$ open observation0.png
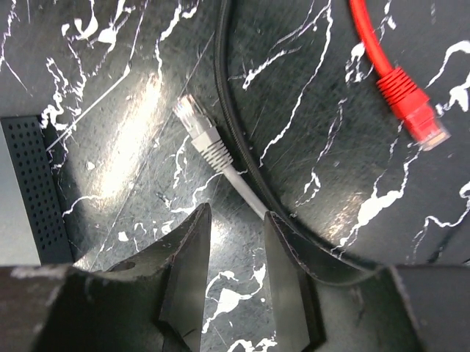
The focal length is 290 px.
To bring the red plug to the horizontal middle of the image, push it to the left.
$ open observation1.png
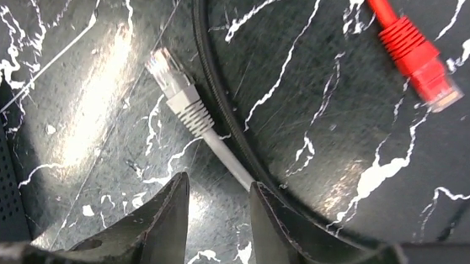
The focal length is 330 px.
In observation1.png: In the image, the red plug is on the right.
